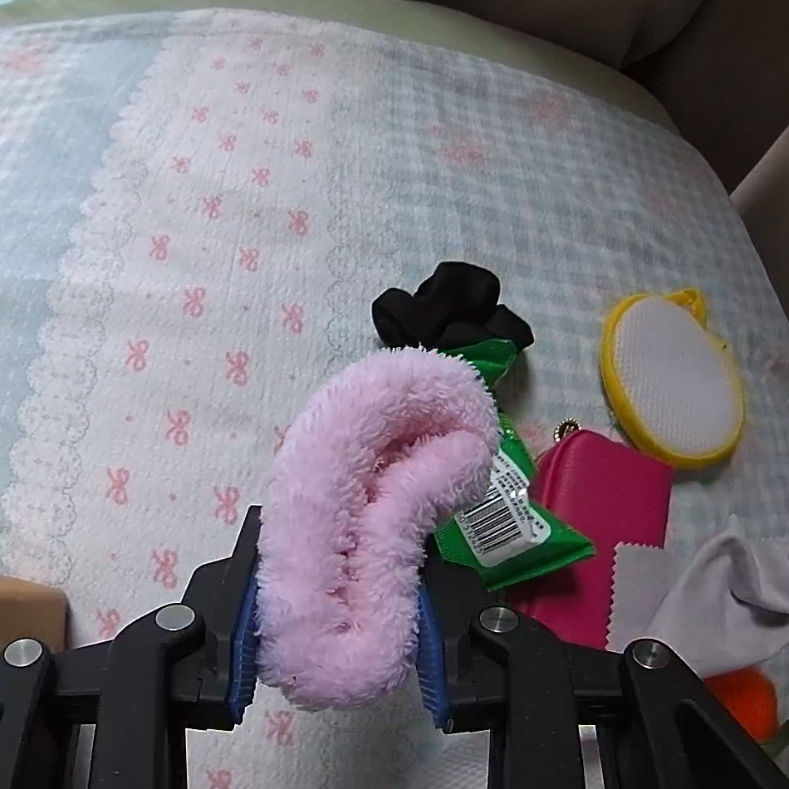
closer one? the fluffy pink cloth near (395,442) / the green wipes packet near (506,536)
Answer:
The fluffy pink cloth.
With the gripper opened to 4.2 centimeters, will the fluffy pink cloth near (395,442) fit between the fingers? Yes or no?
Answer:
Yes.
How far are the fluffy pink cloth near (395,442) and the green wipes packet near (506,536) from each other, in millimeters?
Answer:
88 millimeters.
